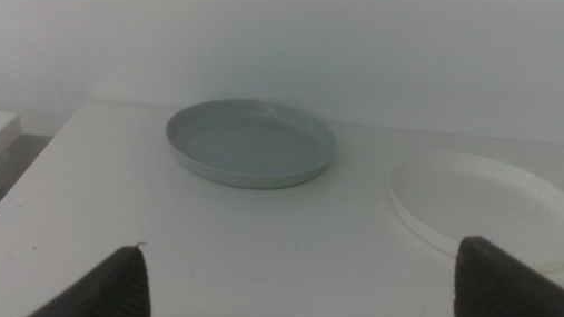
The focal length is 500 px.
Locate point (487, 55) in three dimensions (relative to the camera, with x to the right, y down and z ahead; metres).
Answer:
(0.251, -0.126, 0.610)

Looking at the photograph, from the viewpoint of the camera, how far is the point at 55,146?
1.725ft

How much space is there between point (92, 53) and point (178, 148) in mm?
177

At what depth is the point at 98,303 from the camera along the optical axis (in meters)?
0.09

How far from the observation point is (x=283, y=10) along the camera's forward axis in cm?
58.4

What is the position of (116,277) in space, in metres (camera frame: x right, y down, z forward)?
(-0.032, 0.023, 0.100)

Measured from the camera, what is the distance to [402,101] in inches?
25.28

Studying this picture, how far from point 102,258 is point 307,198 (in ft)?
0.63

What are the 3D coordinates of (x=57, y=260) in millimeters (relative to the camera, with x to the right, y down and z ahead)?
(-165, 75, 375)

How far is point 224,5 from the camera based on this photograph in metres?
0.58

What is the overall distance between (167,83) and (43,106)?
161mm

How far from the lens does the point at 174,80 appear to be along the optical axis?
2.053 feet

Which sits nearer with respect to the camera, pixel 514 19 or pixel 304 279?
pixel 304 279

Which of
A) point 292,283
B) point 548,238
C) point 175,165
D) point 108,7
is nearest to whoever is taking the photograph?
point 292,283

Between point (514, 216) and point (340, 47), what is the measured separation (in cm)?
27.2

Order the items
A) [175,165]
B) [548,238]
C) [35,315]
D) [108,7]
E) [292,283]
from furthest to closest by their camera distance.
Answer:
[108,7] → [175,165] → [548,238] → [292,283] → [35,315]

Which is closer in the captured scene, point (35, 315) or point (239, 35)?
point (35, 315)

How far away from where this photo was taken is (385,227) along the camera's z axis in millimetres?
453

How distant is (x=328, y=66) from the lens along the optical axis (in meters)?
0.62

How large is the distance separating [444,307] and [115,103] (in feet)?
1.49

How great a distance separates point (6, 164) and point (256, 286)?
1.171 ft

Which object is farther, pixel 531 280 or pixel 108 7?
pixel 108 7

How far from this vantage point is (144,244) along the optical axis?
1.315 ft
